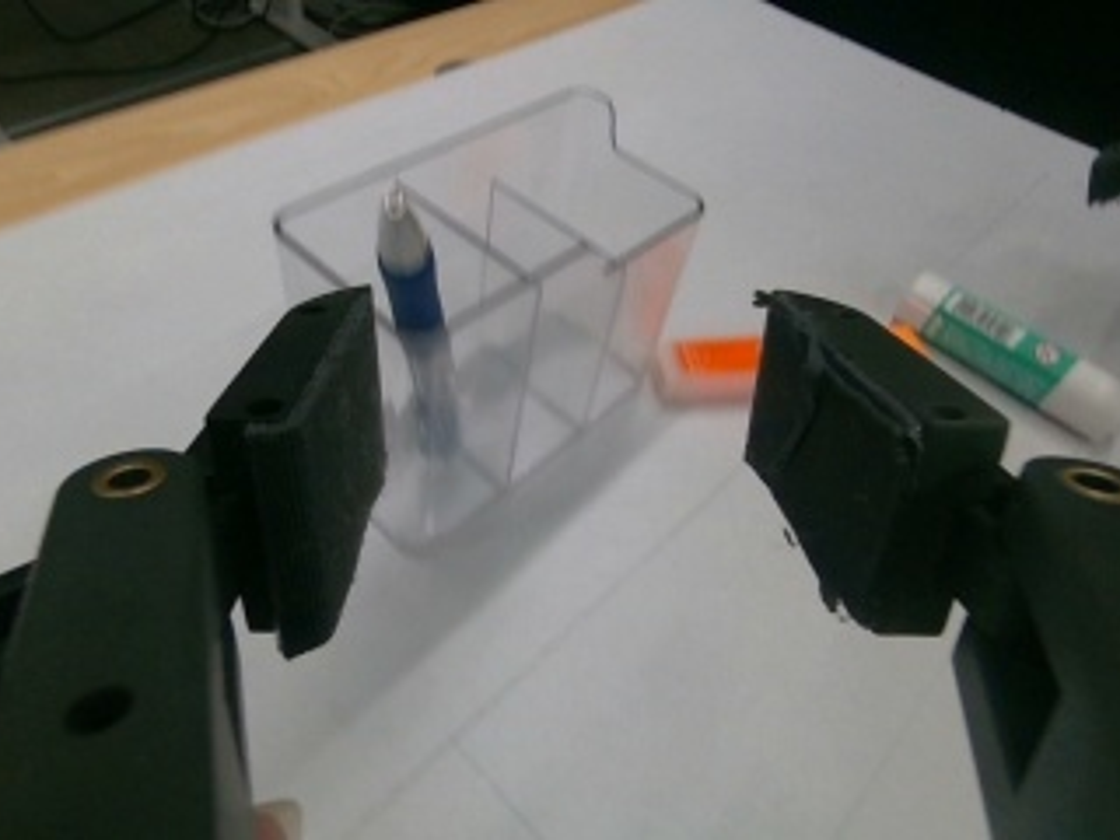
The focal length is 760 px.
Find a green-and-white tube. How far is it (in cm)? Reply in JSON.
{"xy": [964, 323], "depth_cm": 32.9}
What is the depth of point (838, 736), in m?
0.227
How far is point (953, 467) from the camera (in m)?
0.079
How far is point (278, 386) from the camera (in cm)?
8.5
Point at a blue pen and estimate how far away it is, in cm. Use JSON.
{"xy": [407, 257], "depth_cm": 15.5}
